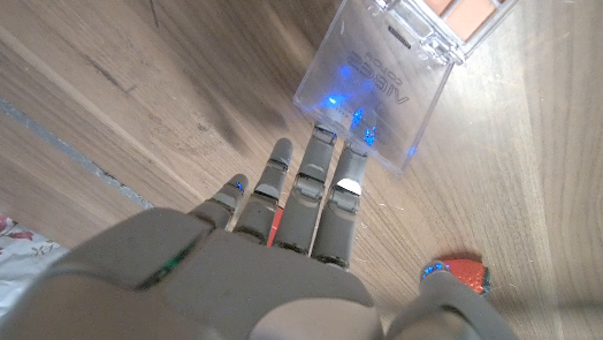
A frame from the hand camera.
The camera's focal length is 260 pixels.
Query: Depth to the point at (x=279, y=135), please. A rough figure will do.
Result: The depth is 21 cm.
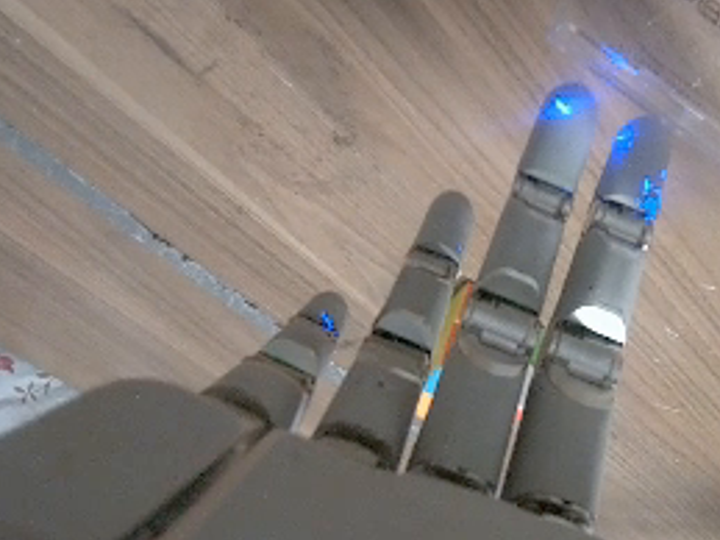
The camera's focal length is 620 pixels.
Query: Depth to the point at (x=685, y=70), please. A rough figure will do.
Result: The depth is 19 cm.
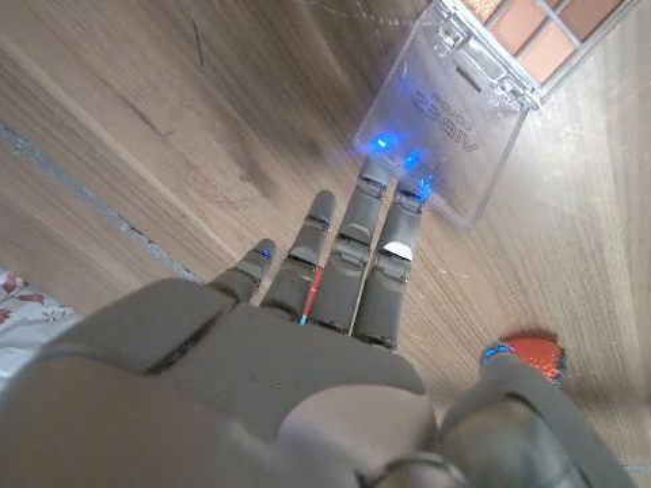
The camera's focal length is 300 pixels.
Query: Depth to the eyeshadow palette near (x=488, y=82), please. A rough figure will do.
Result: The depth is 14 cm.
